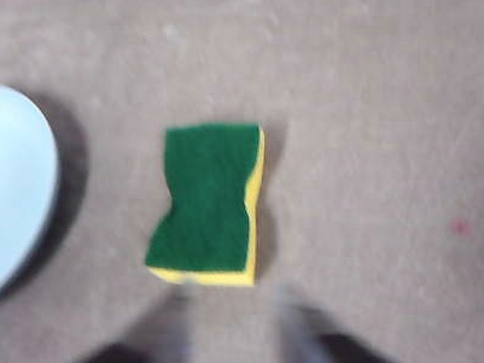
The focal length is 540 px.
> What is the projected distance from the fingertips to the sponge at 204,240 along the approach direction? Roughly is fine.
Approximately 0.18 metres.
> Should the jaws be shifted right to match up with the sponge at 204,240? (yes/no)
no
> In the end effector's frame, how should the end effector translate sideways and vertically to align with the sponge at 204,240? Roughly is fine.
0.02 metres left, 0.08 metres down.
